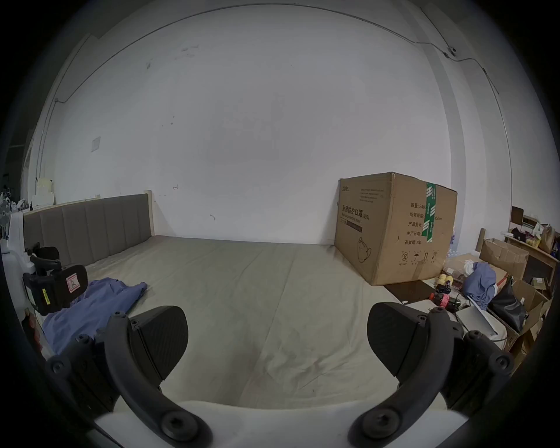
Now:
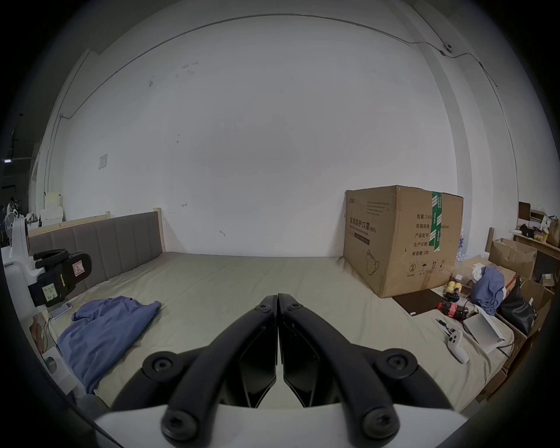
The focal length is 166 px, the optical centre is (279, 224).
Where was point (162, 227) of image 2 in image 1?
[152, 211]
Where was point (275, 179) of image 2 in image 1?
[268, 164]
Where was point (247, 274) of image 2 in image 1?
[236, 257]
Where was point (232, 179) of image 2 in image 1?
[225, 162]
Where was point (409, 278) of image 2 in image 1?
[401, 267]
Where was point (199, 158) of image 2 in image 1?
[192, 140]
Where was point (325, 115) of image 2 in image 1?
[323, 103]
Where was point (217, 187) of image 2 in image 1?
[209, 170]
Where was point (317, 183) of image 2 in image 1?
[310, 169]
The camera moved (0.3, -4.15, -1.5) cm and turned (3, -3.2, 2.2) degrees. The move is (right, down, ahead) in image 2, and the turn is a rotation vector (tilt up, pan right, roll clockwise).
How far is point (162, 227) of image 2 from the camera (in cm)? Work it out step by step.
Match in image 1: (152, 211)
Lens distortion: too large to triangulate
Depth by eye ~ 121.1 cm
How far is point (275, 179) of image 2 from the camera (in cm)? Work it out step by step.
Match in image 1: (268, 164)
Lens distortion: small
With the camera's turn undone = (268, 164) rotated by (-3, 3.2, -2.2) degrees = (275, 174)
Disparity in y = 174 - 179 = -5 px, too small to triangulate
Depth by eye ~ 114.3 cm
